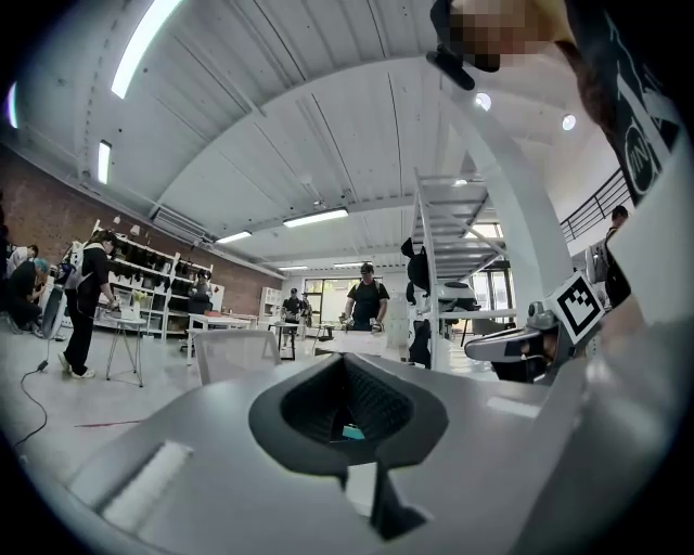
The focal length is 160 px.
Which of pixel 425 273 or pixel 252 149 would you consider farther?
pixel 252 149

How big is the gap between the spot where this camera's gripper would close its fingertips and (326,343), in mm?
1917

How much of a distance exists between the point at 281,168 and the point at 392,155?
5.070 ft

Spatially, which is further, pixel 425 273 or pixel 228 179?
pixel 228 179

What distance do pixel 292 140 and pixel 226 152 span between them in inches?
38.67

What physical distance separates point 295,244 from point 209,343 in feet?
14.094

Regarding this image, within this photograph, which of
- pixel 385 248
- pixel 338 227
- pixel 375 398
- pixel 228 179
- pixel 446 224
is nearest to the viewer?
pixel 375 398

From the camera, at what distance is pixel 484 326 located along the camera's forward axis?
128.9 centimetres

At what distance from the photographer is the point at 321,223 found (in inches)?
138.80

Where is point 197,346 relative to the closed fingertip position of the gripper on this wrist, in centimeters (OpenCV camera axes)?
(-55.9, 22.9, 36.4)

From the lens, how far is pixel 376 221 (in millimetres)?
3349

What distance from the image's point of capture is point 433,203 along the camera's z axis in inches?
46.12

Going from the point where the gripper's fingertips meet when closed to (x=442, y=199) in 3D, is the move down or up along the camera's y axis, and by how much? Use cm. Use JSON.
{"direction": "up", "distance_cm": 62.9}

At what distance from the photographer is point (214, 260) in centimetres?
400.2

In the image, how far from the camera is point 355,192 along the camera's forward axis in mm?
2545

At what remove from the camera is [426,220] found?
886 millimetres

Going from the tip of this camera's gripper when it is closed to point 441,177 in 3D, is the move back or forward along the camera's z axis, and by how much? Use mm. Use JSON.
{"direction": "forward", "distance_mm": 836}

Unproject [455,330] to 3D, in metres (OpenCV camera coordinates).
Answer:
(3.941, 1.985, 4.814)

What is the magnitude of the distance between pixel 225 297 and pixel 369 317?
4298mm

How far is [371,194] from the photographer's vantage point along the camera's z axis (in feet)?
8.427

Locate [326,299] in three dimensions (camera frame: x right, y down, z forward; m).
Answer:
(-0.471, 0.845, 5.061)

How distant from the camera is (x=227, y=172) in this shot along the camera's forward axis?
6.596ft

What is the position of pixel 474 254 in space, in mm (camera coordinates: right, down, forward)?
(985, -139, 1018)

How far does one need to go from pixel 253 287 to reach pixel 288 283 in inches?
47.07

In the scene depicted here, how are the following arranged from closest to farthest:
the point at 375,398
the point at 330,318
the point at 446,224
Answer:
the point at 375,398 < the point at 446,224 < the point at 330,318

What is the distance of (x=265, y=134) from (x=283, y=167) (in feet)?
1.836

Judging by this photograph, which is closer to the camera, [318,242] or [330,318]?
[318,242]
